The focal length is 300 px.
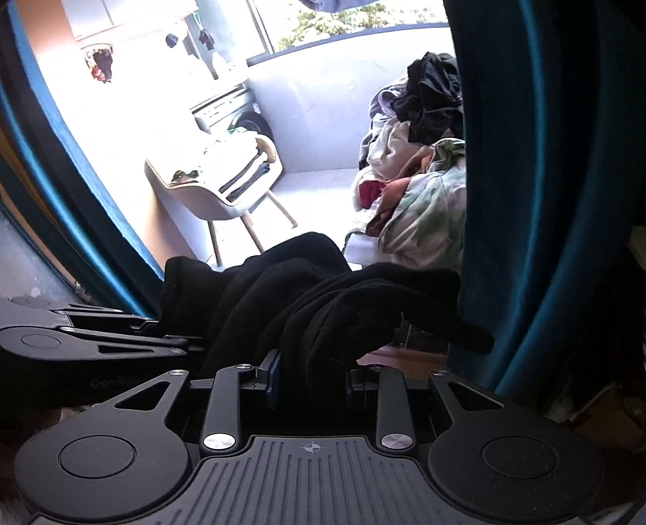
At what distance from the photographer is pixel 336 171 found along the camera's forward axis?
2.31 metres

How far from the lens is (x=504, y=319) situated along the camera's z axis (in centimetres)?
49.7

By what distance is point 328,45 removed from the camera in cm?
153.5

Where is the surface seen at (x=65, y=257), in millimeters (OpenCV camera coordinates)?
(-1313, -133, 1247)

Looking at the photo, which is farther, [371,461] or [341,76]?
[341,76]

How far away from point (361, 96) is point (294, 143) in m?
0.71

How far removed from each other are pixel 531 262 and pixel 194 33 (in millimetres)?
2518

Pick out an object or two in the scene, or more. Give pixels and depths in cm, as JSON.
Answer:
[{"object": "teal curtain", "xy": [536, 162], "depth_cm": 28.1}, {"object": "pale chair", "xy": [208, 204], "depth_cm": 136.2}]

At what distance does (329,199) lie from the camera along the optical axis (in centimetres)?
205.2

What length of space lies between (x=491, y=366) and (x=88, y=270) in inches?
69.17

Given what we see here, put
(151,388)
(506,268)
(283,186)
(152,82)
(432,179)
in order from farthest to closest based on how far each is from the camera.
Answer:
(283,186) > (152,82) > (432,179) > (506,268) > (151,388)

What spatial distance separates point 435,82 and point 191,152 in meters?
1.38

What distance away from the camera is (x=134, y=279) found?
132.2 centimetres

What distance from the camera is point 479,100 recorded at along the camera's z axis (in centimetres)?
29.6

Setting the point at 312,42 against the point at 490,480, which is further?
the point at 312,42

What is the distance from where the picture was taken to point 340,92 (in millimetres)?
1776

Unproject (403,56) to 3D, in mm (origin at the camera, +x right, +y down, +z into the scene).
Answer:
(597, -1394, 1417)

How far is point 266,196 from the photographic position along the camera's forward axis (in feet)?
6.03
